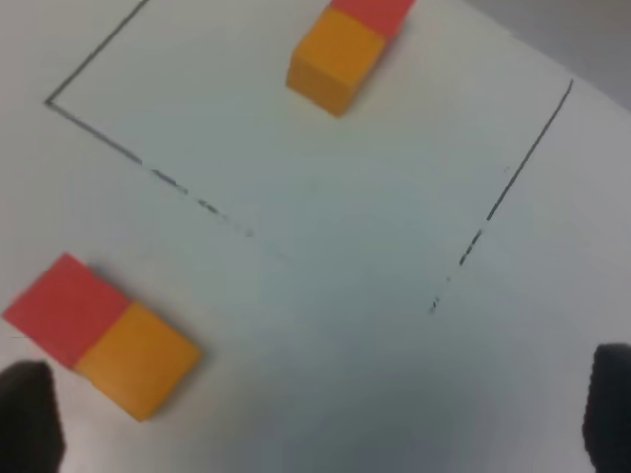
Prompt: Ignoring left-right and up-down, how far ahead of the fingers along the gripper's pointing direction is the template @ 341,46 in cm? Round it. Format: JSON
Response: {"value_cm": 28}

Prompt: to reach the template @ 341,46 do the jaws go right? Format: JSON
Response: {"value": true}

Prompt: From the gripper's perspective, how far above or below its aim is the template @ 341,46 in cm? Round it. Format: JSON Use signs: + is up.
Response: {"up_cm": 3}

